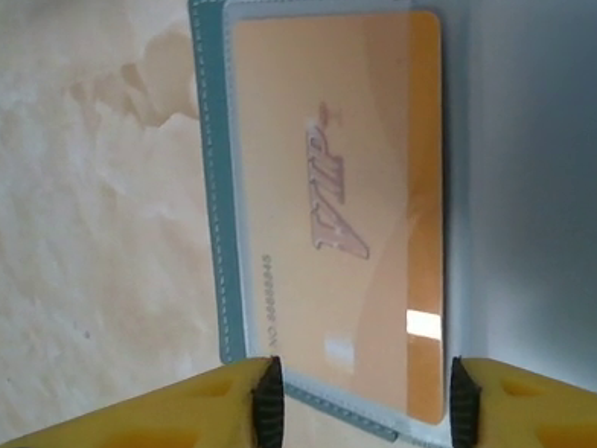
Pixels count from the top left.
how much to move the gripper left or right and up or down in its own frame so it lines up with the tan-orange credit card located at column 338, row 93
0.006 m to the left; 0.031 m up
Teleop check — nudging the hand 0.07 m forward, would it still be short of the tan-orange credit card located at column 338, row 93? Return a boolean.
False
